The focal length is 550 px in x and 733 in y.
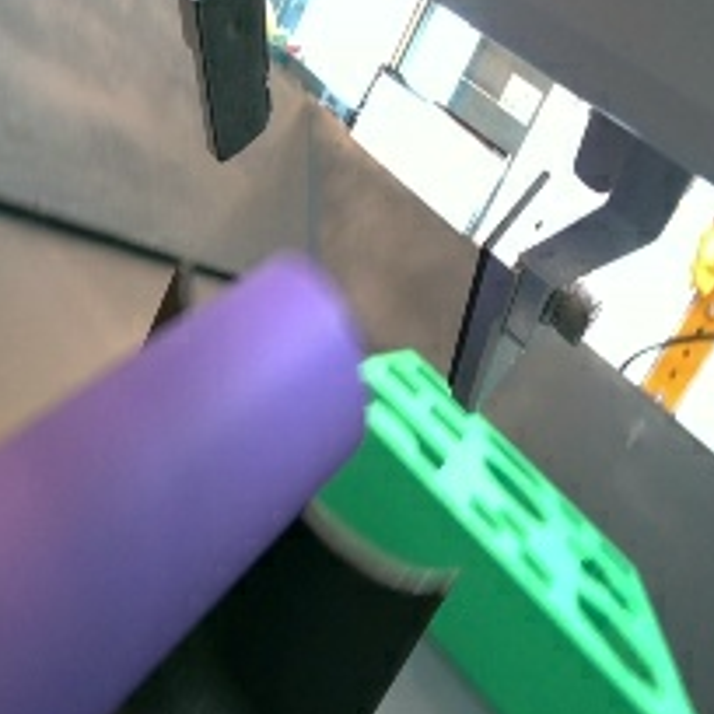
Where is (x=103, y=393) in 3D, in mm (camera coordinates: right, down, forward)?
(-54, 6, 113)

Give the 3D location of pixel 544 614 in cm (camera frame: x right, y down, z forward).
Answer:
(8.9, 9.2, 26.8)

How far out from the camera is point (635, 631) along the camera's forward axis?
0.334 metres

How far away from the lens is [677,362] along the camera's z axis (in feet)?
1.879

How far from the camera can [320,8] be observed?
363.5 centimetres

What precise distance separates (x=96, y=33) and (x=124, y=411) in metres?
0.351

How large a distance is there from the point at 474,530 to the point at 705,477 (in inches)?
13.31

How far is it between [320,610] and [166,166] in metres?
0.348

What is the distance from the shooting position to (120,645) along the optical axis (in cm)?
10.0

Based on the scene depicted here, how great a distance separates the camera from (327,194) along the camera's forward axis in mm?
660

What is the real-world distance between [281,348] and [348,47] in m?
3.736

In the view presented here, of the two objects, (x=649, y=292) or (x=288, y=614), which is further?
(x=649, y=292)

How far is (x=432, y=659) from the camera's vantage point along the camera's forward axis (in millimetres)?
274

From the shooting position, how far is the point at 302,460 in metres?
0.131

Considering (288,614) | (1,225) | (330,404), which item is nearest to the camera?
(330,404)

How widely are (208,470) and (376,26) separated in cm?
375.1

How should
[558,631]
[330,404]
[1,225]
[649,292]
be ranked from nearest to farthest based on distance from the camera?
1. [330,404]
2. [558,631]
3. [1,225]
4. [649,292]

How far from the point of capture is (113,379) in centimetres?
11.7

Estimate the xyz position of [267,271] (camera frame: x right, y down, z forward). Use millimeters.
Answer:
(-24, -17, 147)

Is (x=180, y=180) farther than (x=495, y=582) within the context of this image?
Yes

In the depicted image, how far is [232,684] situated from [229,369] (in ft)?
0.291

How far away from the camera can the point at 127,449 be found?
10.5 cm

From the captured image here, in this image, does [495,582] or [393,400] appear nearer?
[495,582]
